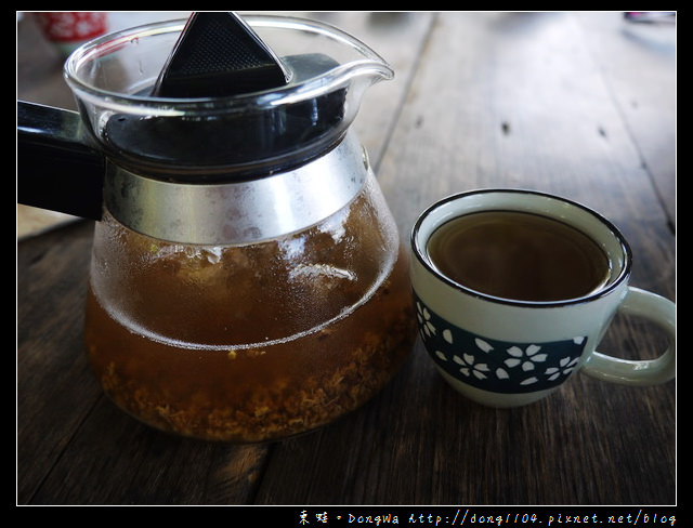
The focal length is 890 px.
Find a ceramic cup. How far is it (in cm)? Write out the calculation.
Position in the image: (528, 328)
Edge pixels: (414, 289), (674, 343)
Size in pixels = √((674 − 414)² + (343 − 289)²) = 266 px
True size ≈ 9.7 cm
Distance = focal length × true size ÷ size in pixels = 890 × 9.7 ÷ 266 = 32.5 cm
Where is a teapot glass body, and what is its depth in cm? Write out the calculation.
Position in the image: (251, 322)
Edge pixels: (89, 345), (407, 303)
Size in pixels = √((407 − 89)² + (345 − 303)²) = 321 px
True size ≈ 12.0 cm
Distance = focal length × true size ÷ size in pixels = 890 × 12.0 ÷ 321 = 33.3 cm
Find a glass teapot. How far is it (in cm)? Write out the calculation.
Position in the image: (230, 233)
Edge pixels: (148, 25), (304, 431)
Size in pixels = √((304 − 148)² + (431 − 25)²) = 435 px
True size ≈ 16.0 cm
Distance = focal length × true size ÷ size in pixels = 890 × 16.0 ÷ 435 = 32.7 cm
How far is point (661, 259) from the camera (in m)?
0.43
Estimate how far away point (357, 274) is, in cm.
34.3
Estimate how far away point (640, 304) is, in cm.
32.5
